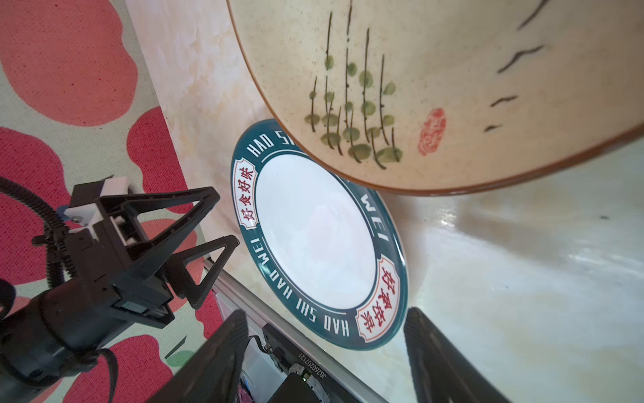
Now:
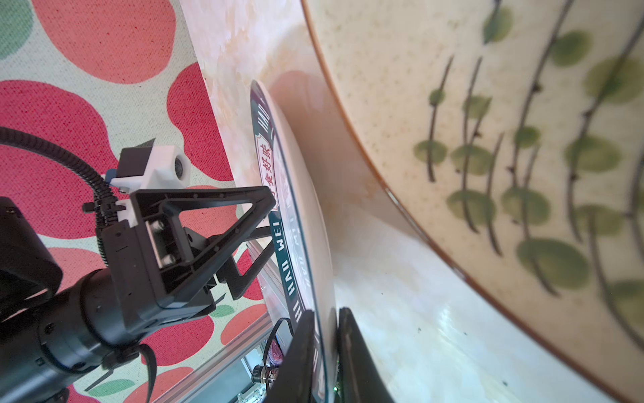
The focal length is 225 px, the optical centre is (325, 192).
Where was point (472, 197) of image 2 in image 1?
[331, 135]
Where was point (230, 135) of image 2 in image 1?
[192, 163]
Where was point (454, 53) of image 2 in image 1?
[316, 74]
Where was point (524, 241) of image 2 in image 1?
[350, 147]
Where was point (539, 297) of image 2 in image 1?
[355, 165]
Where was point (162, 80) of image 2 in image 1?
[123, 122]
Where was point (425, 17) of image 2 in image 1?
[302, 60]
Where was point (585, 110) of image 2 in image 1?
[362, 91]
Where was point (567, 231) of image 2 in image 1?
[365, 140]
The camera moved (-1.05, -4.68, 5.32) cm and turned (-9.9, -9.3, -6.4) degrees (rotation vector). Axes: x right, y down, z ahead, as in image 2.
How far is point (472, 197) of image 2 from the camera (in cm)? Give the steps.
Same point in image 1: (331, 135)
Lens distortion: small
Without the rotation = (331, 135) rotated by (9.9, 9.3, 6.4) degrees = (379, 93)
Disparity in y = 93 − 197 = -104 px
Pixels from centre = 93 − 192 = -99 px
Depth = (focal length × move down − pixels from centre × move ahead) ÷ disparity = (225 × (-4.68) − (-99) × 5.32) ÷ (-104) = (-1053 − (-526.68)) ÷ (-104) = -526.32 ÷ (-104) = 5.1 cm
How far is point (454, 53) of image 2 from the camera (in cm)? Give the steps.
Same point in image 1: (316, 74)
Lens distortion: small, but non-square pixels can throw off triangulation
Depth by eye ≈ 5.7 cm
